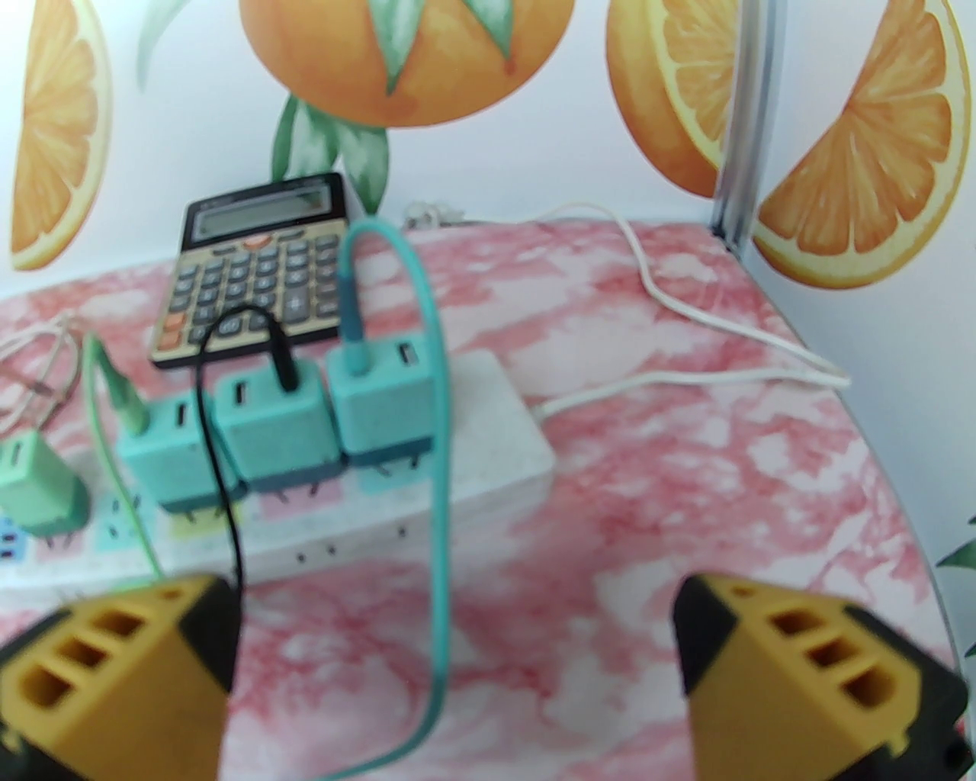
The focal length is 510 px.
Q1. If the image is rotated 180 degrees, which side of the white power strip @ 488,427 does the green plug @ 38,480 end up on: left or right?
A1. right

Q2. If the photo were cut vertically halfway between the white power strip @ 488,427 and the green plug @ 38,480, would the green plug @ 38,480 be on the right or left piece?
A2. left

